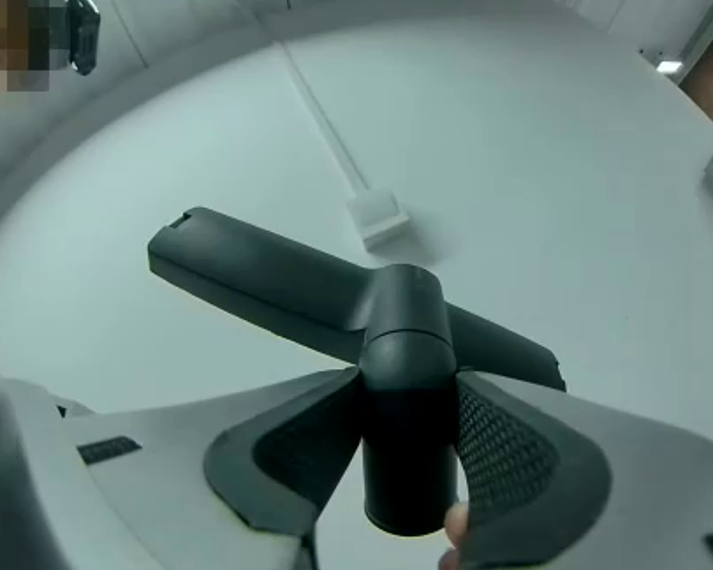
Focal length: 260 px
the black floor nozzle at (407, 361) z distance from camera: 10.4 cm
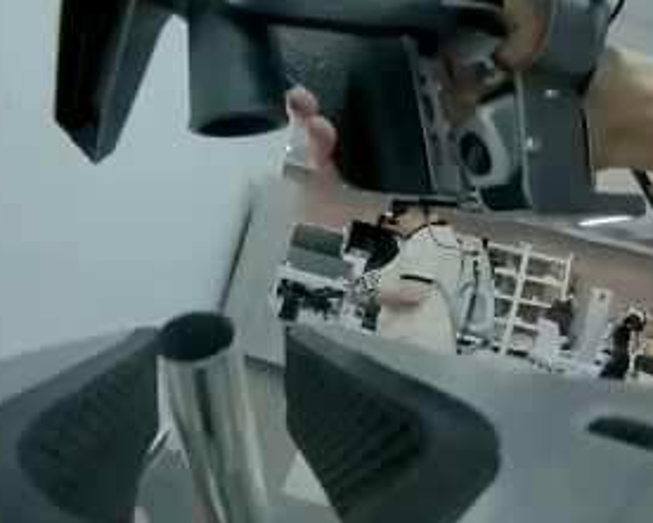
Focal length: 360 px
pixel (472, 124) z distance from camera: 13.5 cm
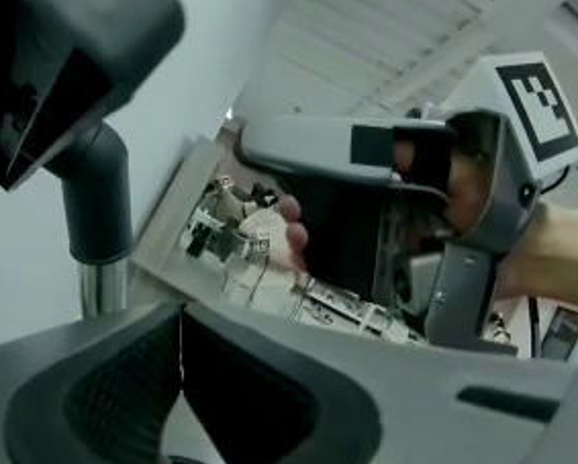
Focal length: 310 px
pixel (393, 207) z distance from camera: 20.3 cm
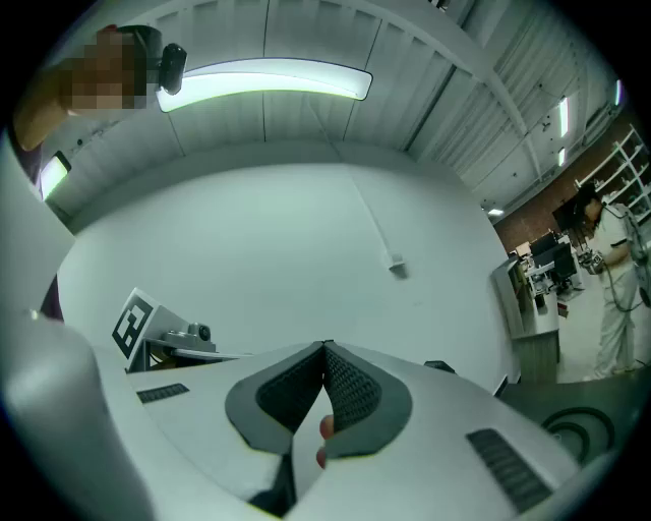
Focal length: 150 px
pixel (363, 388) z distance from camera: 6.3 cm
